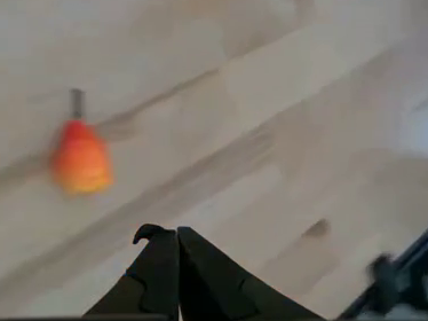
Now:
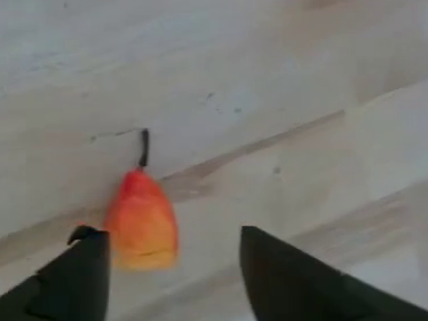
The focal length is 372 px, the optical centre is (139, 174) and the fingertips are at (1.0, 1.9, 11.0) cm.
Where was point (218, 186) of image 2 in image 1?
[138, 128]
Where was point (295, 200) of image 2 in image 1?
[194, 134]
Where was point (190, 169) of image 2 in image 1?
[116, 115]
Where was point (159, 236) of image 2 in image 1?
[97, 167]
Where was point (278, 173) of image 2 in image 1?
[181, 115]
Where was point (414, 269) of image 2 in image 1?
[278, 182]
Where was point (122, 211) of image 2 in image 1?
[66, 151]
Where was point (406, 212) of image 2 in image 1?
[272, 138]
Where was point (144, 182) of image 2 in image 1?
[82, 128]
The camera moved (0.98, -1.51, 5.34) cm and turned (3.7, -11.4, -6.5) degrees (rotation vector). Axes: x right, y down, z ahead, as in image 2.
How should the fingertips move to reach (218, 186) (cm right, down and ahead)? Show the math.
Match in image 1: (138, 128)
Lens distortion: small
With the camera's turn undone = (138, 128) rotated by (-3.7, 11.4, 6.5) degrees = (217, 156)
Disparity in y = 156 - 186 = -30 px
Pixels from centre = 156 - 174 = -18 px
Depth = (focal length * move down - pixels from centre * move ahead) / disparity = (372 * (-1.51) - (-18) * 5.34) / (-30) = (-561.72 - (-96.12)) / (-30) = -465.6 / (-30) = 15.5 cm
Right of the camera = (x - centre x) * depth / focal length = (218 - 139) * 15.5 / 372 = 3.3 cm
Down from the camera = (y - centre y) * depth / focal length = (186 - 174) * 15.5 / 372 = 0.5 cm
From the fingertips = (right, down, depth) - fingertips = (3.3, 0.5, 15.5) - (1.0, 1.9, 11.0) = (2.3, -1.4, 4.5) cm
If I closed now, would that point be between the fingertips? no
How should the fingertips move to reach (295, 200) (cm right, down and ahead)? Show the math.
Match in image 1: (194, 134)
Lens distortion: small
With the camera's turn undone = (194, 134) rotated by (-3.7, 11.4, 6.5) degrees = (276, 168)
Disparity in y = 168 - 200 = -32 px
Pixels from centre = 168 - 174 = -6 px
Depth = (focal length * move down - pixels from centre * move ahead) / disparity = (372 * (-1.51) - (-6) * 5.34) / (-32) = (-561.72 - (-32.04)) / (-32) = -529.68 / (-32) = 16.6 cm
Right of the camera = (x - centre x) * depth / focal length = (295 - 139) * 16.6 / 372 = 7.0 cm
Down from the camera = (y - centre y) * depth / focal length = (200 - 174) * 16.6 / 372 = 1.2 cm
From the fingertips = (right, down, depth) - fingertips = (7.0, 1.2, 16.6) - (1.0, 1.9, 11.0) = (6.0, -0.7, 5.6) cm
If I closed now, would that point be between the fingertips? no
